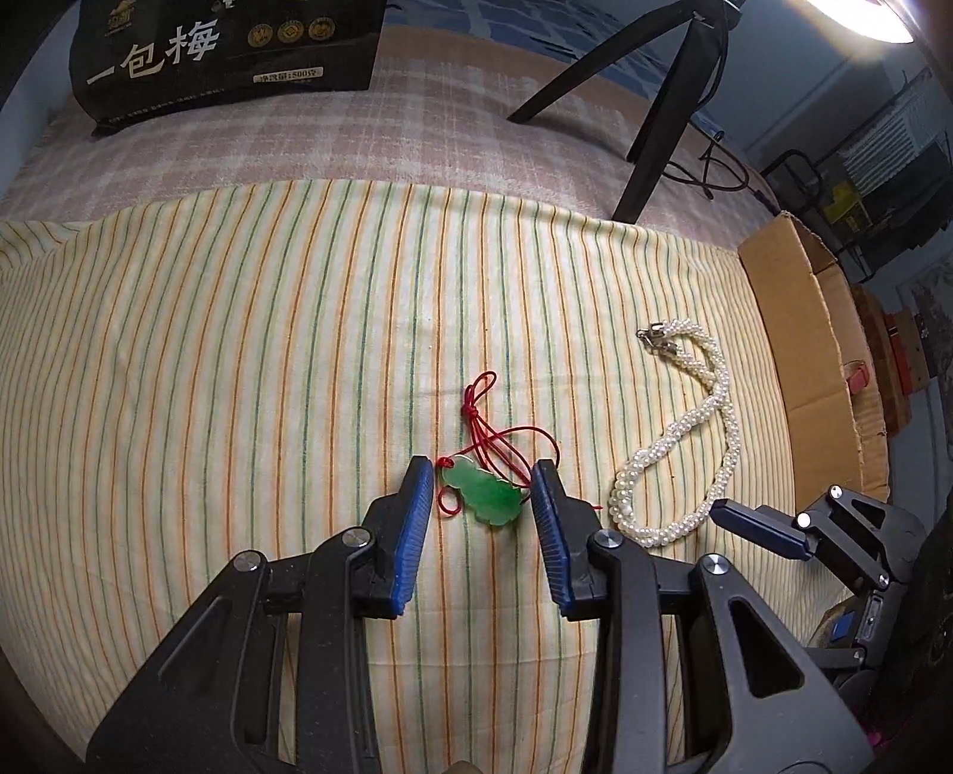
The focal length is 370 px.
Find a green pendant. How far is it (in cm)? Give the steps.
Position in the image: (494, 501)
Opposite edges: (470, 509), (491, 473)
Span in the image = sqrt((491 - 470)^2 + (509 - 473)^2) = 42 px
Real span: about 1.5 cm
Distance = focal length * real span / span in the image = 370 * 1.5 / 42 = 13.2 cm
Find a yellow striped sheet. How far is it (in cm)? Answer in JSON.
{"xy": [226, 367], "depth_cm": 11.1}
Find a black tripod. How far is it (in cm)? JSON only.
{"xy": [676, 108], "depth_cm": 14.1}
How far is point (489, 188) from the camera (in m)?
0.178
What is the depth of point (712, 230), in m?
0.253
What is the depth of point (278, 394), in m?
0.115
